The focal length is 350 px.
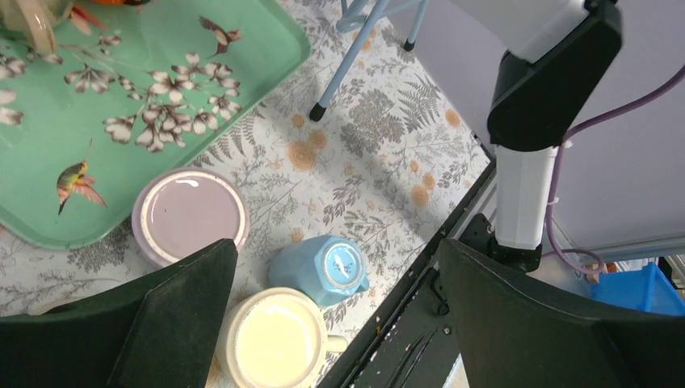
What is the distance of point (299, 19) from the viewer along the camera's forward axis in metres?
0.576

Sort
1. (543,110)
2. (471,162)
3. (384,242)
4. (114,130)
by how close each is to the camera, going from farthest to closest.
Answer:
(471,162)
(384,242)
(114,130)
(543,110)

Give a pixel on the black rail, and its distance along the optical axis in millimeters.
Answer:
[420, 323], 518 millimeters

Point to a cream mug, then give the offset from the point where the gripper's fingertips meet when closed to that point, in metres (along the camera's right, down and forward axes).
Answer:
(275, 339), offset (-0.063, 0.115, 0.177)

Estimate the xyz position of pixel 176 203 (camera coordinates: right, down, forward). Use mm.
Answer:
(-154, 5, 318)

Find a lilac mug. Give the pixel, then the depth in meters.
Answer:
(190, 214), 0.321 meters

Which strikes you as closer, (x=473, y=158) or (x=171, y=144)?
(x=171, y=144)

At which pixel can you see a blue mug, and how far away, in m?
[323,271], 0.343 m

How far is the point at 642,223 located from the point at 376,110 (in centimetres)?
59.5

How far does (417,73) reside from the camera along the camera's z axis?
0.696 m

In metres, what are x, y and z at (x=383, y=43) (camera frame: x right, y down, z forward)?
(0.075, -0.298, 0.668)

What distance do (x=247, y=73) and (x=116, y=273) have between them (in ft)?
0.998

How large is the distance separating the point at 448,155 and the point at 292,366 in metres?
0.488

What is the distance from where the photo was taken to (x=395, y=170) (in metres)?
0.586

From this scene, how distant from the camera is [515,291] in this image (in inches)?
3.43

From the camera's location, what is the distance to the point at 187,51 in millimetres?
451

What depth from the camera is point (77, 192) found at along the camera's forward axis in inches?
13.64

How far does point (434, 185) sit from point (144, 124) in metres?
0.456

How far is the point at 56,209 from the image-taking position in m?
0.334

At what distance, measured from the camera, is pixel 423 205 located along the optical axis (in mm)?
595

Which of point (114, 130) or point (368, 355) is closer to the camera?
point (114, 130)
